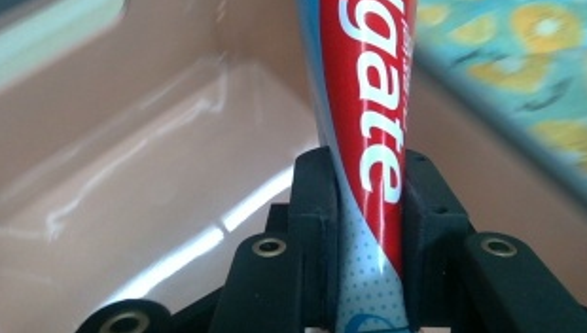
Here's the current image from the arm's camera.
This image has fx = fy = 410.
<question>is the spot at pixel (425, 178) behind the spot at pixel (48, 248) depth-wise
a) No
b) Yes</question>
<answer>a</answer>
<question>The spot at pixel (425, 178) to the toothpaste tube at (366, 89), how far?</question>
<answer>23 mm.</answer>
<question>Which sits in front relative to the camera, the spot at pixel (533, 142) or the toothpaste tube at (366, 89)?
a) the spot at pixel (533, 142)
b) the toothpaste tube at (366, 89)</question>
<answer>b</answer>
<question>Looking at this photo, what's the depth of the spot at pixel (78, 108)?
a) 102 mm
b) 71 mm
c) 208 mm
d) 146 mm</question>
<answer>c</answer>
<question>Is the spot at pixel (362, 129) or the spot at pixel (106, 205) the nearer one?
a) the spot at pixel (362, 129)
b) the spot at pixel (106, 205)</question>
<answer>a</answer>
<question>Estimate depth: the spot at pixel (580, 61).
a) 238 mm
b) 1118 mm
c) 110 mm
d) 516 mm</question>
<answer>a</answer>
<question>How far apart, point to point, are the spot at pixel (580, 61) and the spot at pixel (106, 205)?
a) 397 mm
b) 143 mm
c) 201 mm
d) 283 mm</question>
<answer>d</answer>
